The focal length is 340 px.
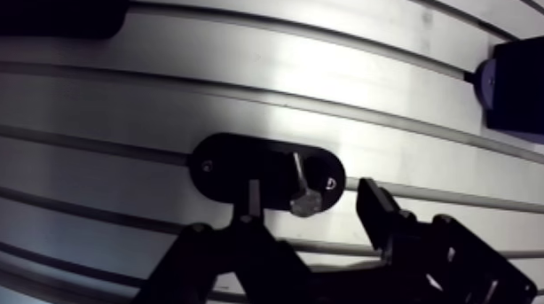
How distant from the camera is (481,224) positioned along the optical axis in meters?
0.258

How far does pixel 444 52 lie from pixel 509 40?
94 millimetres

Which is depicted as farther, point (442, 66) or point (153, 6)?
point (442, 66)

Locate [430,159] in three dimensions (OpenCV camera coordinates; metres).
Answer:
(0.123, 0.005, 0.244)

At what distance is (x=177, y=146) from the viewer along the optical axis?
221 millimetres

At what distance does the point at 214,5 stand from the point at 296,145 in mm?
110

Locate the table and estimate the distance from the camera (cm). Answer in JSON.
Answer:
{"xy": [278, 66], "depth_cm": 22.2}

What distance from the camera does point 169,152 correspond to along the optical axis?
0.739ft

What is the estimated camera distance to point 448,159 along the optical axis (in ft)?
0.807

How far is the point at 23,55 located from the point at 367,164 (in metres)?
0.269

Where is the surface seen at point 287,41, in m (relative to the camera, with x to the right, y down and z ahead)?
(0.011, -0.074, 0.221)

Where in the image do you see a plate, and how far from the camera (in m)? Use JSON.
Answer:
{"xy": [233, 169], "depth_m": 0.216}

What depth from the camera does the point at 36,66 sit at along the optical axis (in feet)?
0.668

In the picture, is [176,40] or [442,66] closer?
[176,40]

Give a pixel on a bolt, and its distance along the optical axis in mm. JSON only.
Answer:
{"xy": [305, 203], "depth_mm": 181}

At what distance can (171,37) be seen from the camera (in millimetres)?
211

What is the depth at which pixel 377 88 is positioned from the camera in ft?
0.760

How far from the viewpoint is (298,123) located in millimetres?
229

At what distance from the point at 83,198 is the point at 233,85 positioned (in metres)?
0.135
